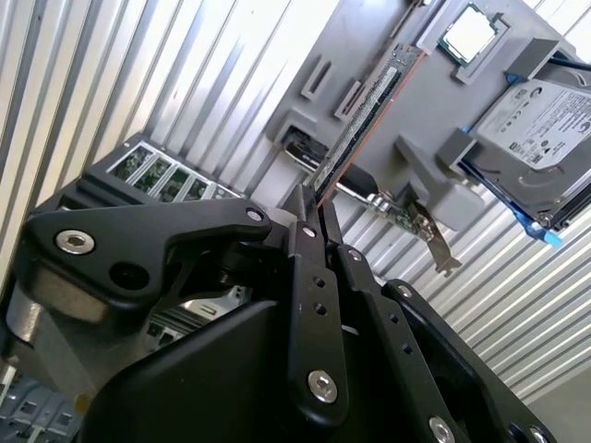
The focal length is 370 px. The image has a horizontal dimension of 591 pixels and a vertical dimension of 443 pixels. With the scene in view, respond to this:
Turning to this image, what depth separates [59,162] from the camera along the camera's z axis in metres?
0.388

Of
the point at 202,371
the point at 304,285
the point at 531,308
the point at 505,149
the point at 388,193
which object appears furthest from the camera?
the point at 531,308

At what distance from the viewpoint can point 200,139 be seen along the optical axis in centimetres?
37.3

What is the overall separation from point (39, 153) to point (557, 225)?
18.69 inches

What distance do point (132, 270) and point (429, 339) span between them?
3.14 inches

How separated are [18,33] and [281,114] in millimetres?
248

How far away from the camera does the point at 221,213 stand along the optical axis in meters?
0.099

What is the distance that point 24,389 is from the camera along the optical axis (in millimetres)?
383

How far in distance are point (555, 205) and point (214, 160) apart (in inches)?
11.81

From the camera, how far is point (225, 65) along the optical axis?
338 mm

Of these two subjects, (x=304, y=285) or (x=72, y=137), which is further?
(x=72, y=137)

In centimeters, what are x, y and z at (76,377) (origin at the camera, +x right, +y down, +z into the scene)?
(-3.8, 2.7, 6.2)

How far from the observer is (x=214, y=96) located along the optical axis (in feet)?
1.154

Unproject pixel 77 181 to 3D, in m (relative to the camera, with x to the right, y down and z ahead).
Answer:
(-0.150, -0.027, 0.251)

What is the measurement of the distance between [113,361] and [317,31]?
327mm

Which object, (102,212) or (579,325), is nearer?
(102,212)

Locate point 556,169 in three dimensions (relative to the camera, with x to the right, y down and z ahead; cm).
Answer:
(18.2, -3.6, 25.2)

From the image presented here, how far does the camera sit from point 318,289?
0.289 ft

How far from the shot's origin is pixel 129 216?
3.17 inches

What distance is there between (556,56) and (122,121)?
0.397 meters

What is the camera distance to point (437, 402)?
0.070 m

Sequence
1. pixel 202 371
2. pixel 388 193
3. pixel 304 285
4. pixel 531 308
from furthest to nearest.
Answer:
pixel 531 308, pixel 388 193, pixel 304 285, pixel 202 371
